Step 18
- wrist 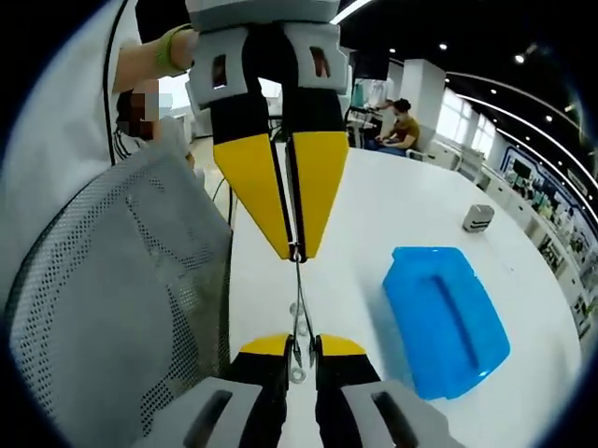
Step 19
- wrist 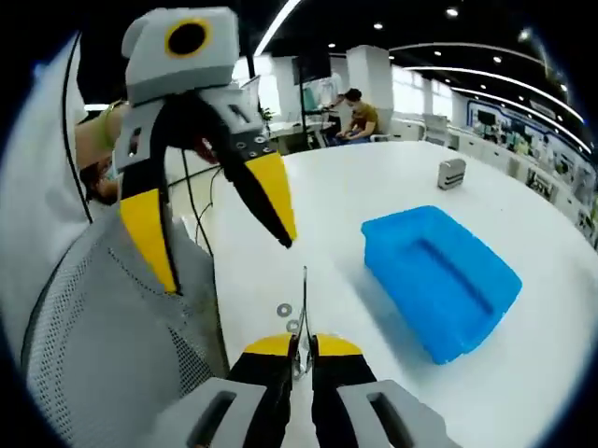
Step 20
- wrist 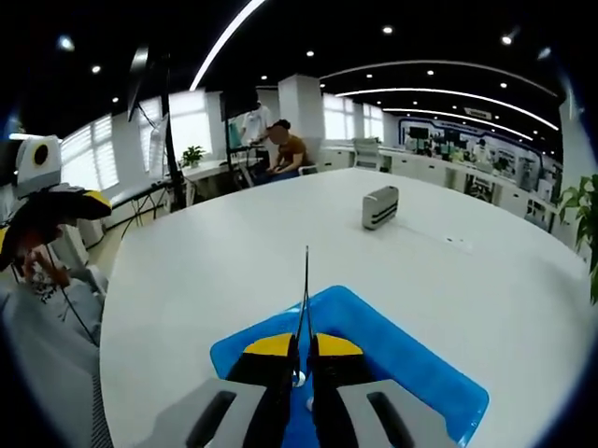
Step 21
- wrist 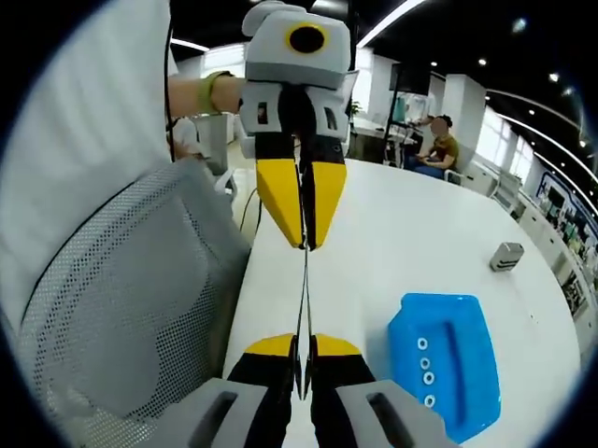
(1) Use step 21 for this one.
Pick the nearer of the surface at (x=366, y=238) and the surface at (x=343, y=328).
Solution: Pretty sure it's the surface at (x=343, y=328).
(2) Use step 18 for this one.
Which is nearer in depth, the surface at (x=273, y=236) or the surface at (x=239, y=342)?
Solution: It looks like the surface at (x=273, y=236) is nearer.
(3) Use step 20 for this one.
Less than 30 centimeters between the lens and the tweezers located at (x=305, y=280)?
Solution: yep
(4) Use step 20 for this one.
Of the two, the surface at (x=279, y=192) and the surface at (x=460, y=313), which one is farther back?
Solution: The surface at (x=279, y=192), I'd say.
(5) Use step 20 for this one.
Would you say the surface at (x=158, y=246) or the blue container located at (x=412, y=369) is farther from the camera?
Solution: The surface at (x=158, y=246) is further.
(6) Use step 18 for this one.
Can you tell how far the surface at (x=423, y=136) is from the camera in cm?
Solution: It's 167.0 centimeters away.
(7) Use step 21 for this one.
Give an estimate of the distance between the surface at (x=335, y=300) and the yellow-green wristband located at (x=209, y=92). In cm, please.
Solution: Looks like 30.0 centimeters.
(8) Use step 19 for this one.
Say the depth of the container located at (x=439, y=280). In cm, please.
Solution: Somewhere near 18.3 centimeters.
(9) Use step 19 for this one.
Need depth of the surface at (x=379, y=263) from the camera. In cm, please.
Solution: 19.1 centimeters or so.
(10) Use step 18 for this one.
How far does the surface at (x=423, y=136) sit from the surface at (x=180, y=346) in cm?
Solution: About 247.1 centimeters apart.
